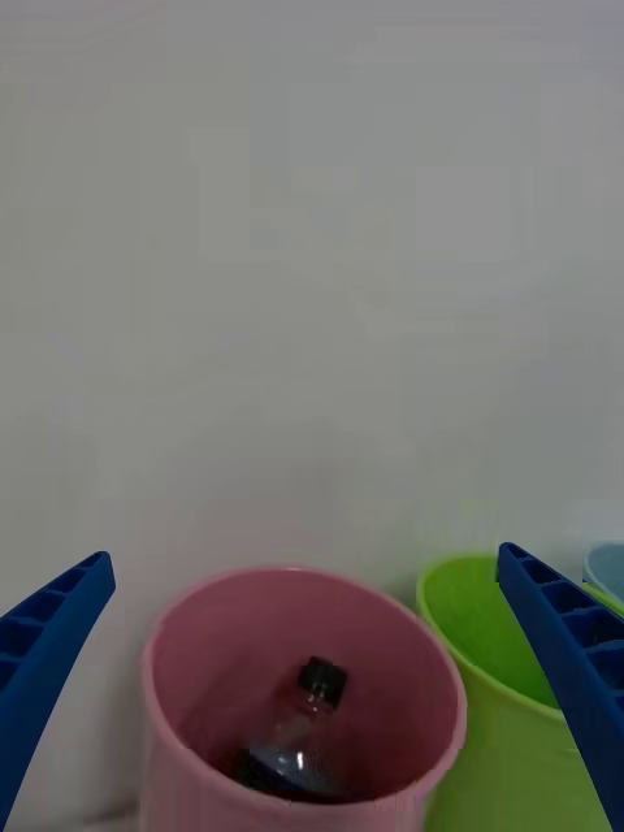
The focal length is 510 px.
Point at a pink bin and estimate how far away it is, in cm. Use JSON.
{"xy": [204, 671], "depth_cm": 31.8}
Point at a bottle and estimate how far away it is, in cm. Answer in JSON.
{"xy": [293, 749], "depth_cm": 34.7}
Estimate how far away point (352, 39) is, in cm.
28.0
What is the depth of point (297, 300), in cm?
30.4
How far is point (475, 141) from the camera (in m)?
0.316
